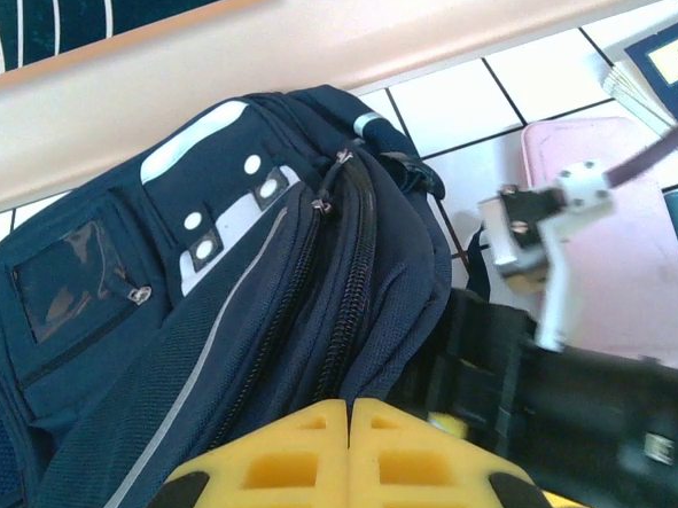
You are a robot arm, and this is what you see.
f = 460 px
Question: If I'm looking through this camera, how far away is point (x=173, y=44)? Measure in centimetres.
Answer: 39.5

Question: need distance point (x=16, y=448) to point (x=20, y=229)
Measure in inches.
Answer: 7.0

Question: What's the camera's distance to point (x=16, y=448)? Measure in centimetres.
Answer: 27.5

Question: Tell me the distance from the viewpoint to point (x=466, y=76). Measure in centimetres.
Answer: 44.0

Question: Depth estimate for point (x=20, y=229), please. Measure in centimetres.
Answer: 36.7

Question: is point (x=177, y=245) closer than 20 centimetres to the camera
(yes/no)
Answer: no

